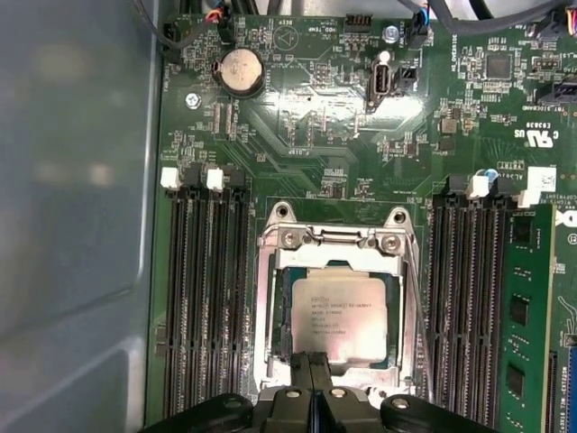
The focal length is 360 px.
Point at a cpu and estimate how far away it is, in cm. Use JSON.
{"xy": [339, 315], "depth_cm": 16.2}
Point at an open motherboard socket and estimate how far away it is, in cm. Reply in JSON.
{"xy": [270, 298], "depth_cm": 17.0}
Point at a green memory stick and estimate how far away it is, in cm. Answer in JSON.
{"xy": [523, 306], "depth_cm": 14.8}
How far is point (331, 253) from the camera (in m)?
0.165
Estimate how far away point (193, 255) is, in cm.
17.2
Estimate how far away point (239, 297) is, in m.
0.171
